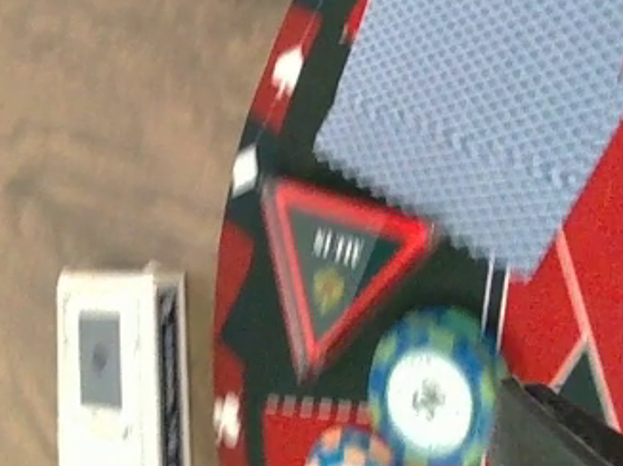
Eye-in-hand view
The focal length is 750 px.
Centering the tool tip on the white card box at (121, 321) calls for a sideways translation of 4 cm left.
The fingertips would draw level with the white card box at (121, 321) after a forward move of 17 cm.
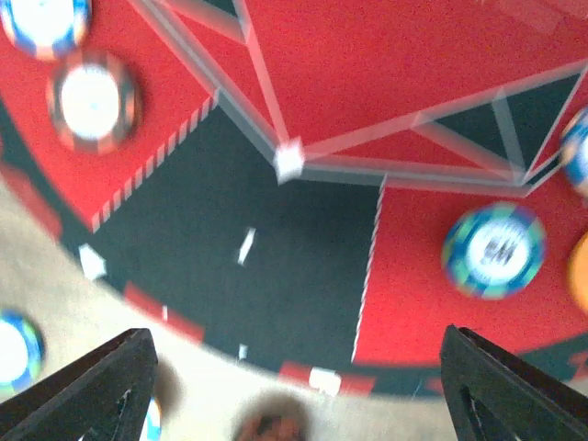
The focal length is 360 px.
Centering the tool tip on the blue disc at (48, 28) calls for a sideways translation of 11 cm left.
The fingertips would draw level with the blue disc at (48, 28) after a forward move of 11 cm.
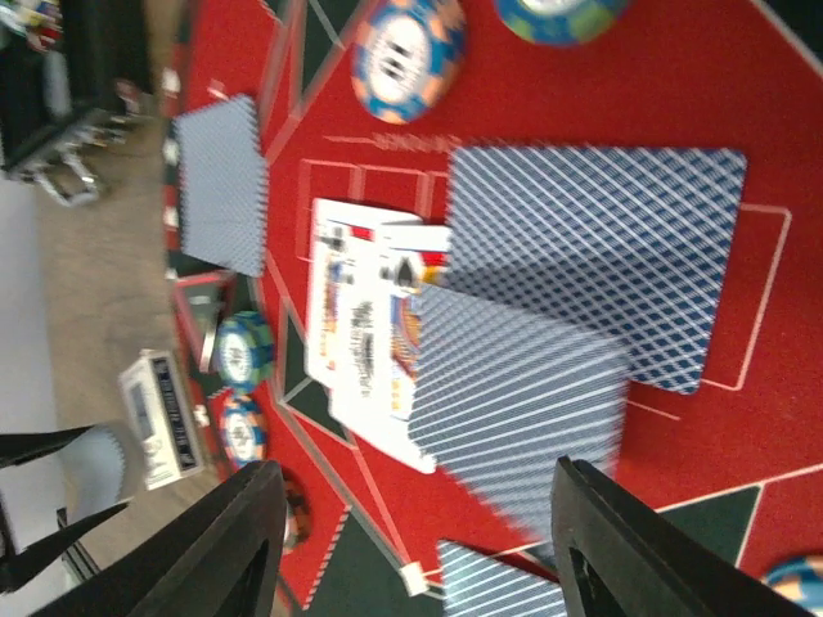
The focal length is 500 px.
Centering the tool tip on the blue marker disc at (553, 22) calls for a sideways translation of 4 cm right.
The fingertips would draw level with the blue marker disc at (553, 22) after a forward move of 8 cm.
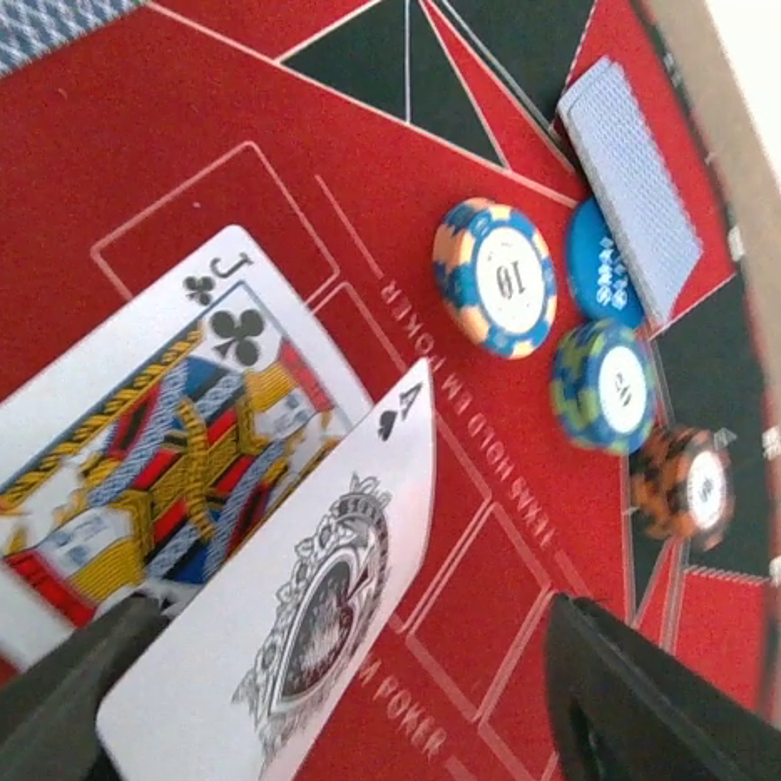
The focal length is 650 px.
Centering the tool tip on the white-edged card at (137, 460) calls for a sideways translation of 4 cm left.
The fingertips would draw level with the white-edged card at (137, 460) after a forward move of 3 cm.
